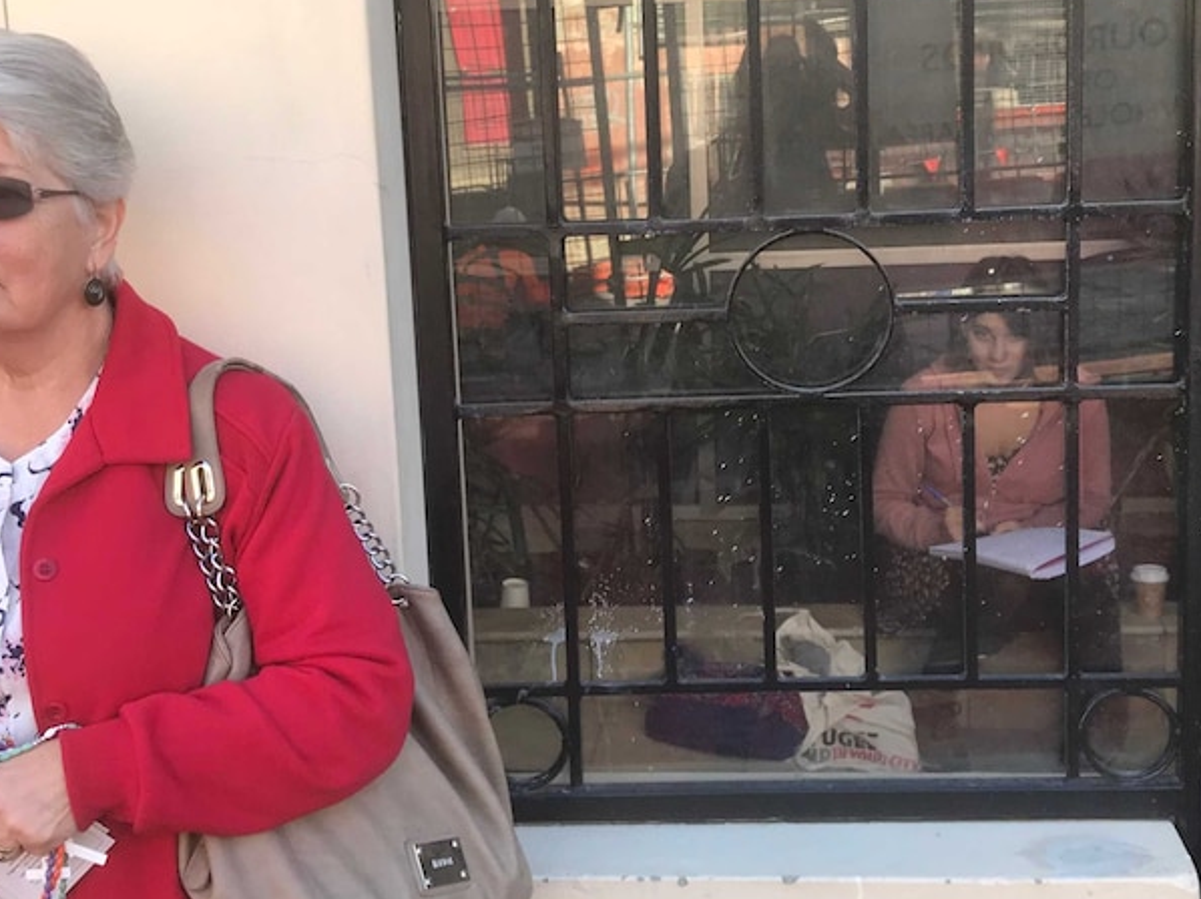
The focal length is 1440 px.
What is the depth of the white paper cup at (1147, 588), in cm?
226.2
